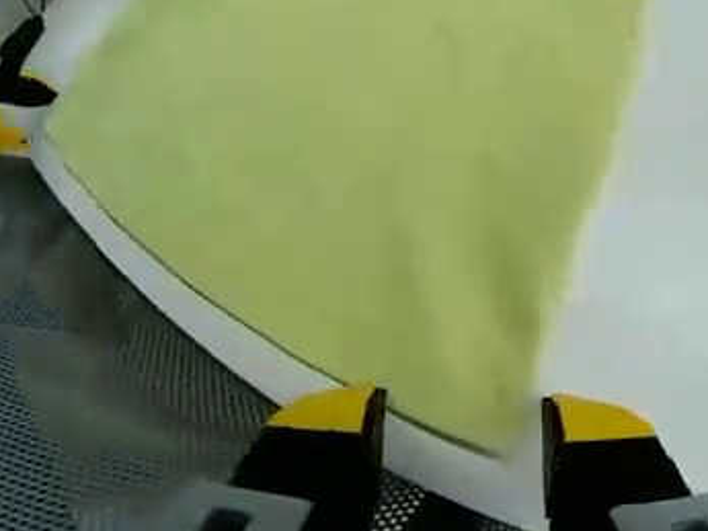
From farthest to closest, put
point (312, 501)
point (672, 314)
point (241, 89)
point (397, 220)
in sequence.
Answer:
point (241, 89), point (397, 220), point (672, 314), point (312, 501)

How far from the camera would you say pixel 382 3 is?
0.588ft

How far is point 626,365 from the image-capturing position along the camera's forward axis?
0.11 m

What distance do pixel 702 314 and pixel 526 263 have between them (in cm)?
6.1

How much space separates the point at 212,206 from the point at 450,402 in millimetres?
123

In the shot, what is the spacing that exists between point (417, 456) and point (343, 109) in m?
0.13

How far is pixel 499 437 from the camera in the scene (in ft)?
0.39

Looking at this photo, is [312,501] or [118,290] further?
[118,290]

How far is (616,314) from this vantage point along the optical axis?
114mm

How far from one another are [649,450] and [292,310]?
118 mm

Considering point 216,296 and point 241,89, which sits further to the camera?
point 241,89

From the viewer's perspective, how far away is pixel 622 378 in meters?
0.11

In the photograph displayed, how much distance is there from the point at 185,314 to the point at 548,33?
189 millimetres

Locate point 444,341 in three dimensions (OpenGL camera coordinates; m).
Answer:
(0.027, -0.024, -0.131)

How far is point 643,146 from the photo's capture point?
122mm

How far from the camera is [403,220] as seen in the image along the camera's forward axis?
0.15m

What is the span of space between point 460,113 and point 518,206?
0.04m

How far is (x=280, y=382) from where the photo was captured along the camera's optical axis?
0.15m

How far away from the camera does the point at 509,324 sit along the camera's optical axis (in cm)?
12.5

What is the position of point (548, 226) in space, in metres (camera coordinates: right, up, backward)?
(0.062, 0.012, -0.128)

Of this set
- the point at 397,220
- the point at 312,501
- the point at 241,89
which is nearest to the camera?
the point at 312,501

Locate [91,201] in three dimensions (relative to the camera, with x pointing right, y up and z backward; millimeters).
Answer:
(-155, 29, -218)

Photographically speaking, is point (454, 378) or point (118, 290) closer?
point (454, 378)
